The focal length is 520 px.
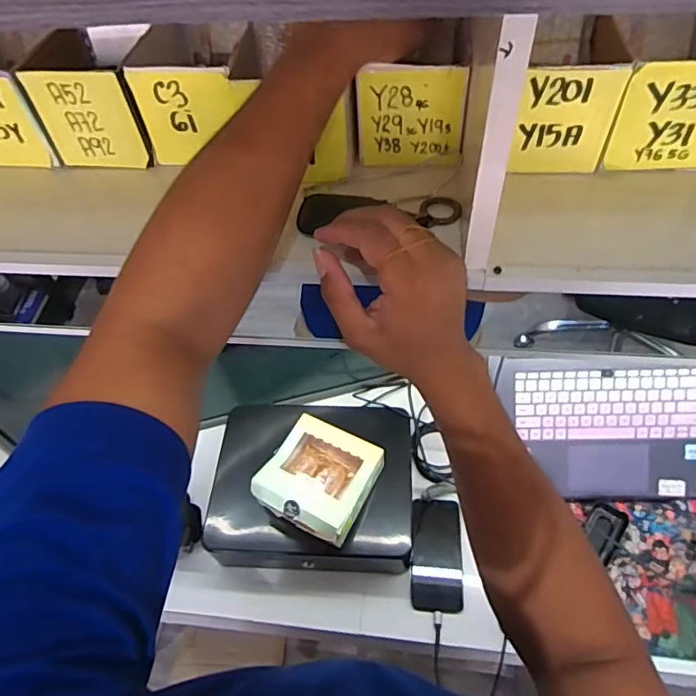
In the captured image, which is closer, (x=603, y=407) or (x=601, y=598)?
(x=601, y=598)

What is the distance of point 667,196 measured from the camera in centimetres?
46.6

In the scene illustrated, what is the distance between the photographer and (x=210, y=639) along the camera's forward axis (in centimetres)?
140.1

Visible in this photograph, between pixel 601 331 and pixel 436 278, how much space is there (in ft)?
5.29

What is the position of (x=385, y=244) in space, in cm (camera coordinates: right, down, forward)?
(2.5, -6.9, 34.3)

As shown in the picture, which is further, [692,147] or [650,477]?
[650,477]

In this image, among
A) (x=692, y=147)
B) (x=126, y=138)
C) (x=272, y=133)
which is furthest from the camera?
(x=126, y=138)

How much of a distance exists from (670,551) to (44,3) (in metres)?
0.90

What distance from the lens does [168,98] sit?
1.489 feet

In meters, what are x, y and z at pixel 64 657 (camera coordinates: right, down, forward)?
(-0.112, 0.123, 0.204)

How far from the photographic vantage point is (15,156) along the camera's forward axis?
1.689ft

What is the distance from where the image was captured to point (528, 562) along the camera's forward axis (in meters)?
0.37

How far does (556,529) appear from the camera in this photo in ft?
1.23

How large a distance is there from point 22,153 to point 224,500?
0.51m

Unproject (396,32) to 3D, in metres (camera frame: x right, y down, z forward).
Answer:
(0.036, -0.234, 0.382)

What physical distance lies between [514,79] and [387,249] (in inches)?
4.73

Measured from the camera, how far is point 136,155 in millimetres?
500

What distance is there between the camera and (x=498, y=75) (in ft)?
0.93

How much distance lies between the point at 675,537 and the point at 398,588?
41.2 cm

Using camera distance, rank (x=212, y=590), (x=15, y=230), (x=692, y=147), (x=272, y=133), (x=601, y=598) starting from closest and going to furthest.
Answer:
(x=272, y=133)
(x=601, y=598)
(x=692, y=147)
(x=15, y=230)
(x=212, y=590)

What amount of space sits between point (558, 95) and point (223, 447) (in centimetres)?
63.9

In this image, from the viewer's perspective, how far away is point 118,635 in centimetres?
22.7

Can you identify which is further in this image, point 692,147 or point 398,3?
point 692,147
